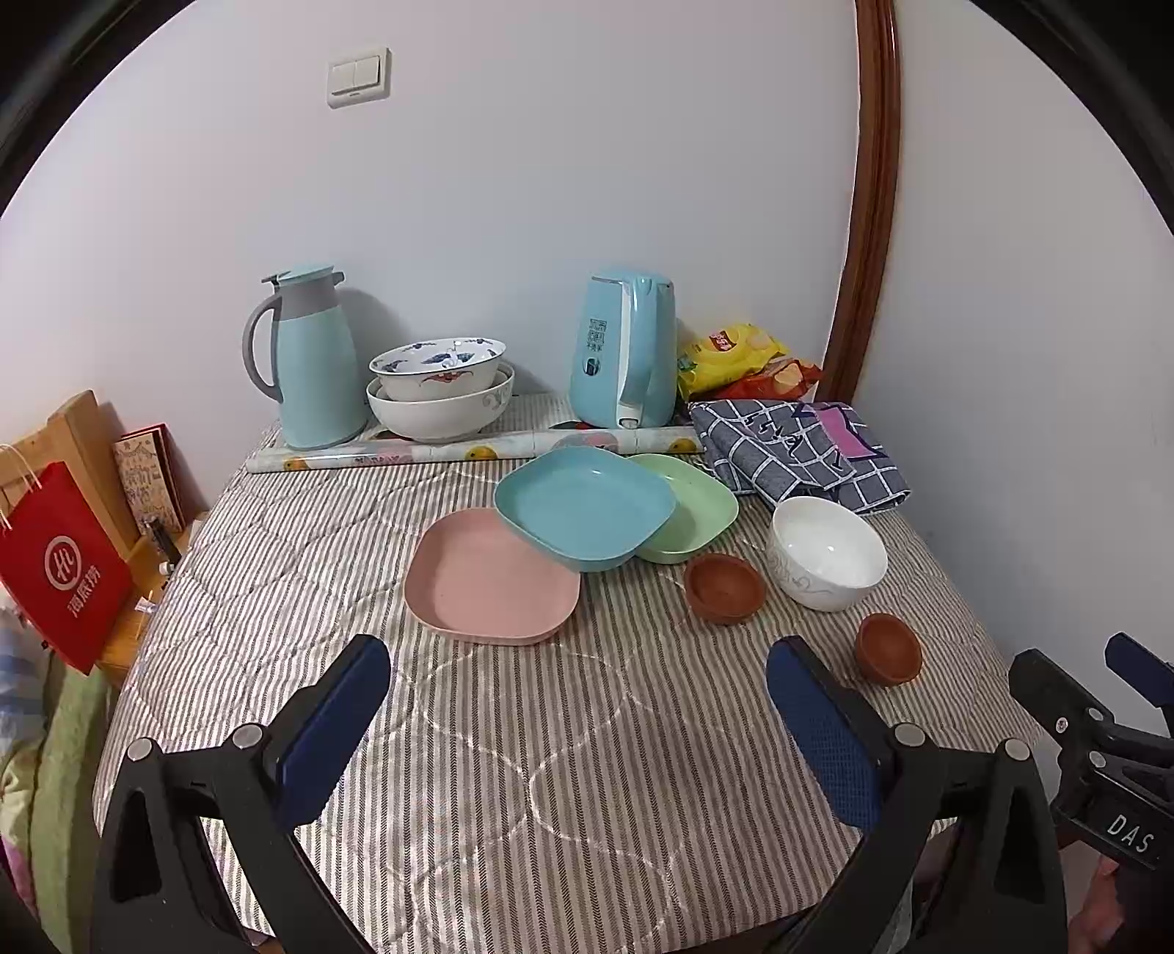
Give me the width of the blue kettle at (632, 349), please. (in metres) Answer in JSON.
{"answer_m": 0.133}
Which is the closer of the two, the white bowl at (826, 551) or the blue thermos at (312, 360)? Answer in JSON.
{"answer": "white bowl"}
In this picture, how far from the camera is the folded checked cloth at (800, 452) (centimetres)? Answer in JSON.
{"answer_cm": 51.5}
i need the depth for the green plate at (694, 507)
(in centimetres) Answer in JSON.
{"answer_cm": 47.4}
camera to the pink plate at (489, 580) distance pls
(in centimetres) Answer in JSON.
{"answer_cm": 38.2}
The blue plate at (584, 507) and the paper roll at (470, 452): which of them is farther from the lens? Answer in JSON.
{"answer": "paper roll"}
